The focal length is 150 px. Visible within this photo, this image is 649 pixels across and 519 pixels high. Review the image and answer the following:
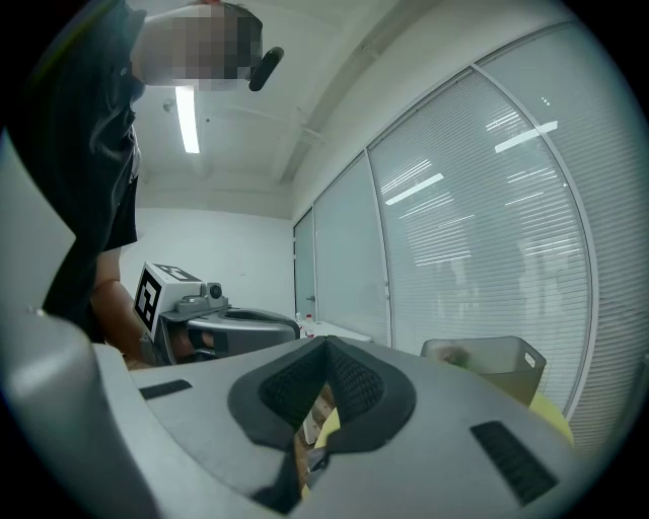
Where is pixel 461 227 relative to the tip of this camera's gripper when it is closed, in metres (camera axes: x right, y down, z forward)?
(0.680, -0.203, 0.497)

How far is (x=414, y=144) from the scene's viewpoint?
0.802 metres

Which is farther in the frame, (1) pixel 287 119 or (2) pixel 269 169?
(2) pixel 269 169

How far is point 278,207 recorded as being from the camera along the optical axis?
9.405ft

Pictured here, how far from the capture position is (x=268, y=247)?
8.621 ft

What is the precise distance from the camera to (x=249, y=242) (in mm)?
2514

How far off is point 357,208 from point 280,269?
184.1cm

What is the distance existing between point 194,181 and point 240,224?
4.571ft

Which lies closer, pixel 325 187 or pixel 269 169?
pixel 325 187

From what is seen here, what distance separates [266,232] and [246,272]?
31.00 inches

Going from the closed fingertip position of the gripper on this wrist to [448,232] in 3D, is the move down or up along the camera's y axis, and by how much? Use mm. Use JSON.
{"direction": "up", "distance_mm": 184}

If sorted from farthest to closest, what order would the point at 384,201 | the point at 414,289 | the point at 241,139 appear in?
the point at 241,139
the point at 384,201
the point at 414,289

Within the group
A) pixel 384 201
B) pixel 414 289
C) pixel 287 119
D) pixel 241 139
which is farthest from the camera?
pixel 241 139

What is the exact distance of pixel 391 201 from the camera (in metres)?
0.983

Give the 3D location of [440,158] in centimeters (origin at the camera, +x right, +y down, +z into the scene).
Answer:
(66.2, -57.3, 66.7)

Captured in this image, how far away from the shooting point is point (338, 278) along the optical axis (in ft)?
4.883

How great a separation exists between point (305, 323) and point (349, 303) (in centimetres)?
46.9

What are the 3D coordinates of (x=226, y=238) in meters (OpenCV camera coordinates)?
(-1.709, -0.331, 2.366)

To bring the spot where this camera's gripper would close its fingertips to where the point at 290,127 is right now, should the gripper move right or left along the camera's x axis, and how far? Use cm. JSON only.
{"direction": "left", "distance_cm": 49.1}

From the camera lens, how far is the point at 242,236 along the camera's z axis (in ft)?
8.150

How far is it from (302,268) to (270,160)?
6.981 feet

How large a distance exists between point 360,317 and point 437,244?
79.3 centimetres

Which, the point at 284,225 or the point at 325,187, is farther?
the point at 284,225

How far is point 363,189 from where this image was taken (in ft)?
4.032

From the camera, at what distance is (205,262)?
2155 millimetres

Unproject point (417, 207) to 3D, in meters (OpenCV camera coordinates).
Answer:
(0.553, -0.306, 0.821)

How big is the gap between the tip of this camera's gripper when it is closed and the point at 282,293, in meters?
2.634
